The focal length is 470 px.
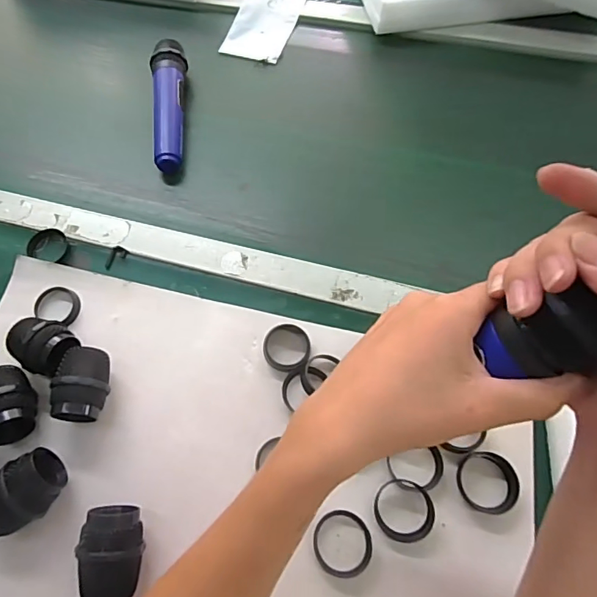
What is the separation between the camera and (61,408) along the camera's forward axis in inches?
15.01

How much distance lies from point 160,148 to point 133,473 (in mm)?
348

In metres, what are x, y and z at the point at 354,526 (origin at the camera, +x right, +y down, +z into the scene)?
(0.041, 0.177, 0.391)

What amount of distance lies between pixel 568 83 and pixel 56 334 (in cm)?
67.7

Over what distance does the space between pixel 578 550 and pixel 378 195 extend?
0.368 meters

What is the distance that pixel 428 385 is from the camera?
9.14 inches

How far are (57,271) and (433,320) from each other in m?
0.393

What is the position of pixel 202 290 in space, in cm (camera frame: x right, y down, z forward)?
(-10.0, -0.9, 46.7)

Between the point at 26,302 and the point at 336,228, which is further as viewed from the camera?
the point at 336,228

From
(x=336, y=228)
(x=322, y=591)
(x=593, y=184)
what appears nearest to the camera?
(x=593, y=184)

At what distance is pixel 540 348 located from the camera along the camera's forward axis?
235 mm

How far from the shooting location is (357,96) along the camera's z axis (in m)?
0.642

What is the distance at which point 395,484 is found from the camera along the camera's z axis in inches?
15.90

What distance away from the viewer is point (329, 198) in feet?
1.745

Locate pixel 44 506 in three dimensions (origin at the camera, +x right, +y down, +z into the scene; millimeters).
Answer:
(-201, 162, 365)

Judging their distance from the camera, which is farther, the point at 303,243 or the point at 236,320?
the point at 303,243

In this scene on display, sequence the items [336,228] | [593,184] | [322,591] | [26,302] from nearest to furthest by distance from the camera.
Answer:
[593,184], [322,591], [26,302], [336,228]

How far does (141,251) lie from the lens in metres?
0.483

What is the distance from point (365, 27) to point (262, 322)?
0.490 metres

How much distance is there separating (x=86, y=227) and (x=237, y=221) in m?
0.168

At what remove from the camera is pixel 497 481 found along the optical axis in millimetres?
403

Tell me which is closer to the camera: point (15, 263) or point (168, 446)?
point (168, 446)

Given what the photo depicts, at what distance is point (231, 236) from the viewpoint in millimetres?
502
